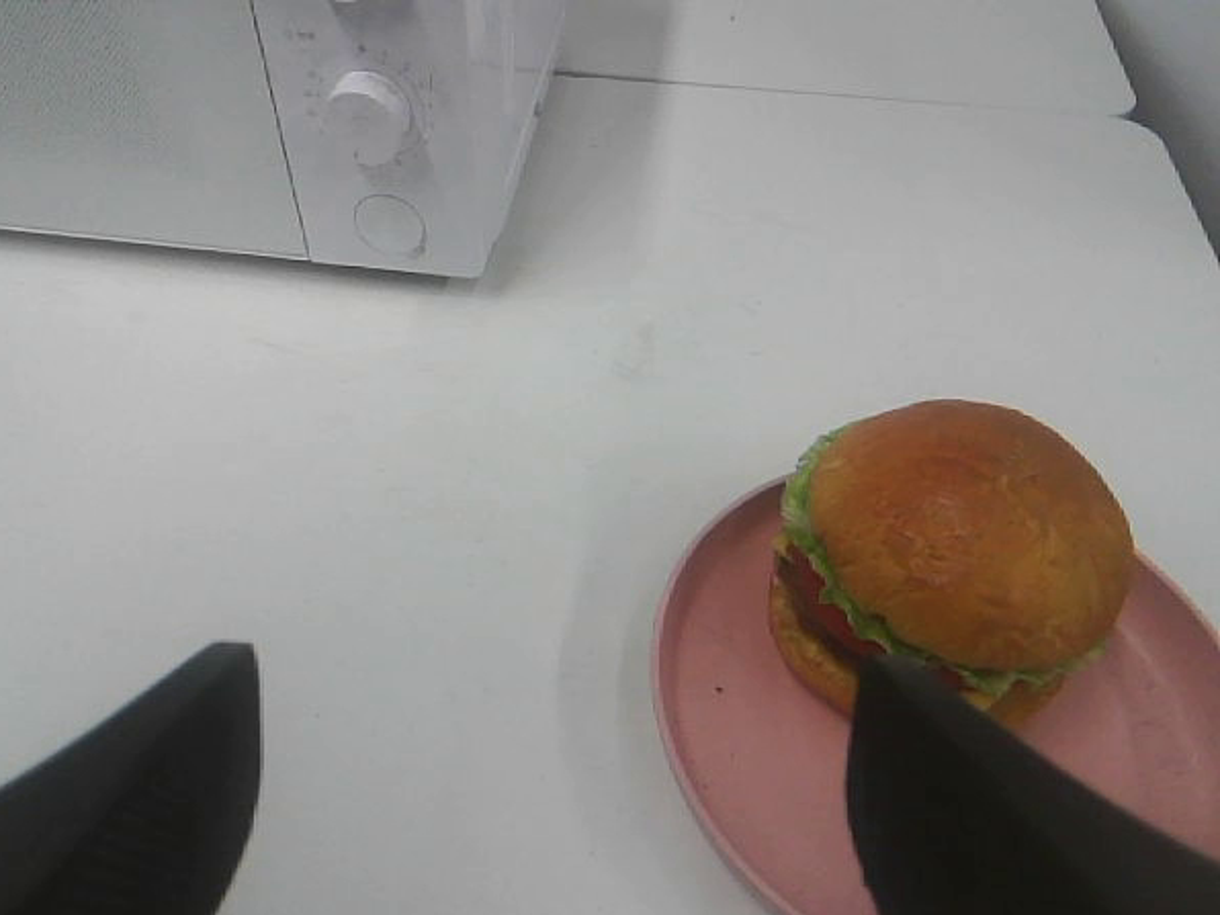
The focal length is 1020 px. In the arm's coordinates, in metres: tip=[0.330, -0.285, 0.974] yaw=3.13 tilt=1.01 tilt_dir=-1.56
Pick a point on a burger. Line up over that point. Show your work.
Burger: pixel (954, 543)
Where the gripper would land: below the image
Offset right in the image ≈ 0.110 m
Offset up in the image ≈ 0.108 m
Image right, in the arm's axes = (cos(yaw), sin(yaw)) = (cos(3.13), sin(3.13)) = (-1.000, 0.012)
Image up, in the arm's axes = (-sin(yaw), cos(yaw)) = (-0.012, -1.000)
Move = offset right * image right + offset up * image up = 0.110 * (-1.000, 0.012) + 0.108 * (-0.012, -1.000) = (-0.111, -0.107) m
New position = tip + move = (0.330, -0.285) + (-0.111, -0.107) = (0.219, -0.392) m
Distance to move = sqrt((-0.111)^2 + (-0.107)^2) = 0.154 m
Lined up to begin with (within 0.02 m)? 0.154 >= 0.02, so no
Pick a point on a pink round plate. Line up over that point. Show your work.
Pink round plate: pixel (742, 705)
Where the gripper would land: below the image
Offset right in the image ≈ 0.061 m
Offset up in the image ≈ 0.103 m
Image right, in the arm's axes = (cos(yaw), sin(yaw)) = (cos(3.13), sin(3.13)) = (-1.000, 0.012)
Image up, in the arm's axes = (-sin(yaw), cos(yaw)) = (-0.012, -1.000)
Move = offset right * image right + offset up * image up = 0.061 * (-1.000, 0.012) + 0.103 * (-0.012, -1.000) = (-0.062, -0.102) m
New position = tip + move = (0.330, -0.285) + (-0.062, -0.102) = (0.268, -0.387) m
Distance to move = sqrt((-0.062)^2 + (-0.102)^2) = 0.119 m
Lined up to begin with (within 0.02 m)? 0.119 >= 0.02, so no
